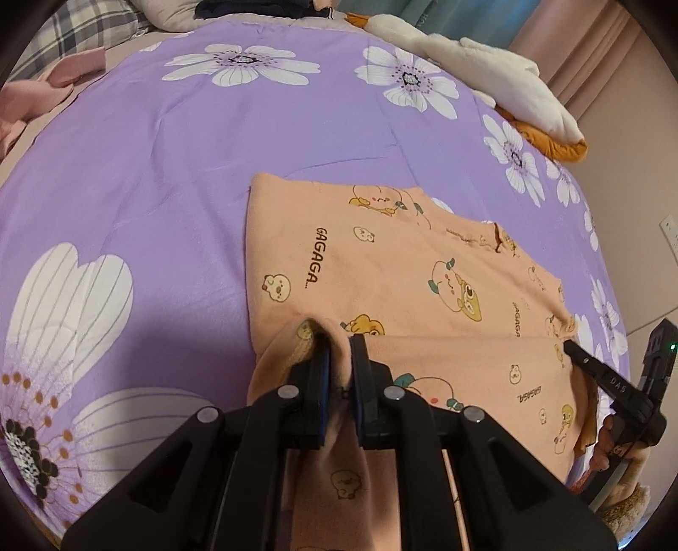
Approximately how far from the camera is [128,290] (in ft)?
0.30

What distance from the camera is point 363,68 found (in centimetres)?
37.4

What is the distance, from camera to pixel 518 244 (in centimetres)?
26.4

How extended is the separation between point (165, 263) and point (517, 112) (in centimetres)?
81.9

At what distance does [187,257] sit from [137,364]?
58mm

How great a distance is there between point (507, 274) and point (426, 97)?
1.266 ft

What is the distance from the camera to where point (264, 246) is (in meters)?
0.12

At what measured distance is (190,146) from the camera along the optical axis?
0.488 ft

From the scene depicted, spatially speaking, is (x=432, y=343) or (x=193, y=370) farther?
(x=432, y=343)

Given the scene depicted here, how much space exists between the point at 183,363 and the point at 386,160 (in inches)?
9.18

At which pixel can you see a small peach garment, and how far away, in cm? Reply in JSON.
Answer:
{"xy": [407, 271], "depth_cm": 14.8}

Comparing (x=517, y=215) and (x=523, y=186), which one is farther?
(x=523, y=186)

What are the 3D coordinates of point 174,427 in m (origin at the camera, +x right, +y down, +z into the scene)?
(-0.065, 0.059, 0.074)

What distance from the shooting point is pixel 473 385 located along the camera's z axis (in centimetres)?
11.6

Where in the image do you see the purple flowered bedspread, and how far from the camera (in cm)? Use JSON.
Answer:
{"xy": [169, 169], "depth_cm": 13.3}

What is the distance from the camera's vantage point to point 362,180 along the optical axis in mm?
198

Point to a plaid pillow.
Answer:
(75, 33)

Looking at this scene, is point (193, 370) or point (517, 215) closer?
point (193, 370)

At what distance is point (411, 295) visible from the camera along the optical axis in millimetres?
142

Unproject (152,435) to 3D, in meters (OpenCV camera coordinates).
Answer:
(-0.074, 0.063, 0.068)
